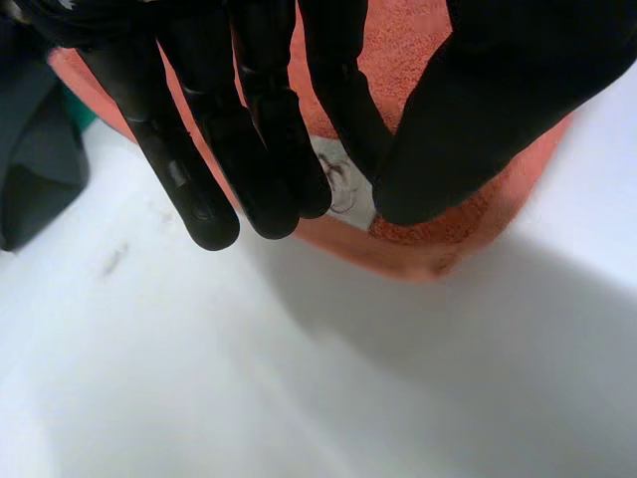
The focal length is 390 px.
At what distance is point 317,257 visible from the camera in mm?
189

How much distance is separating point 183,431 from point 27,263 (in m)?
0.235

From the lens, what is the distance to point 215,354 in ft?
0.646

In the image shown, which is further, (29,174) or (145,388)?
(29,174)

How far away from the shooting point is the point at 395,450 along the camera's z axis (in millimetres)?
146

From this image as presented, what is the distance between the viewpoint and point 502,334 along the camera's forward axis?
0.146m

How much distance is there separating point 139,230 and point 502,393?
234mm

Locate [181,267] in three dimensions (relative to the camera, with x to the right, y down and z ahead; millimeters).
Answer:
(-82, 15, 232)

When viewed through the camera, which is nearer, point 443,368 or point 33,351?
point 443,368

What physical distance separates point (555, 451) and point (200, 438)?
149 mm

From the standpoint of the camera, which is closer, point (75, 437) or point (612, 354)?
point (612, 354)

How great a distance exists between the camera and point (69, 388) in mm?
238

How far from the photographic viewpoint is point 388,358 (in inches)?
6.25

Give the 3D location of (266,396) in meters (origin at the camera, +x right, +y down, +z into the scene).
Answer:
(-0.024, 0.070, 0.177)

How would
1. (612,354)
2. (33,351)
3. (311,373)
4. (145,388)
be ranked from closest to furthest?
(612,354)
(311,373)
(145,388)
(33,351)

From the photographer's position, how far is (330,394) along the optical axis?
0.536 ft

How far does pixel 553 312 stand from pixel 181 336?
177mm

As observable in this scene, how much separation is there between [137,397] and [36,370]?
4.05 inches

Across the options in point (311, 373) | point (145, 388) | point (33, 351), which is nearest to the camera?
point (311, 373)

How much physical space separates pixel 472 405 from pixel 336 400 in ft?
0.173

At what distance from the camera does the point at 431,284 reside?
0.162m

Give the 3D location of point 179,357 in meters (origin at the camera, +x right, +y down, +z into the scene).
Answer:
(-0.074, 0.061, 0.207)

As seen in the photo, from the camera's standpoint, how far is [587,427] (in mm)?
129
